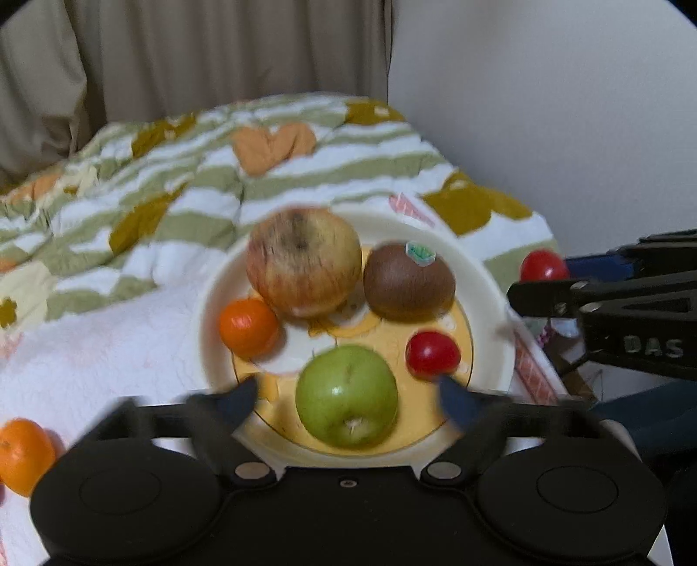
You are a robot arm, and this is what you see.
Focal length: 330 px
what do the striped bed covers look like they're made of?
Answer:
soft fabric, maybe cotton
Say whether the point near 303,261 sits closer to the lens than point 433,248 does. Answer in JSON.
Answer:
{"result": true}
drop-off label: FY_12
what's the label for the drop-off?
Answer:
FY_12
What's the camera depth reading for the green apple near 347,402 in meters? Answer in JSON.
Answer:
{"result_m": 0.130}
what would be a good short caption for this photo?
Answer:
robot gripper over a bowl of fruit
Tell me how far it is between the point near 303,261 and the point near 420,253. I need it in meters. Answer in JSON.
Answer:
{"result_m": 0.077}
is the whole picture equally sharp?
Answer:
no, parts of the gripper are blurry
